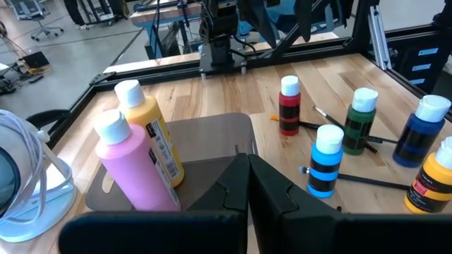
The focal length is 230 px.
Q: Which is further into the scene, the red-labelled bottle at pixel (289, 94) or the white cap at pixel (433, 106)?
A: The more distant is the red-labelled bottle.
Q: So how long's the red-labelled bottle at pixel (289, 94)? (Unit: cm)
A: I make the red-labelled bottle at pixel (289, 94) about 10.2 cm.
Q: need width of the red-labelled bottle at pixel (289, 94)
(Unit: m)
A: My estimate is 0.032 m.
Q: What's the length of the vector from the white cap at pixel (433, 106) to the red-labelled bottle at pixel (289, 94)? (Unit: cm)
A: Close to 17.0 cm.
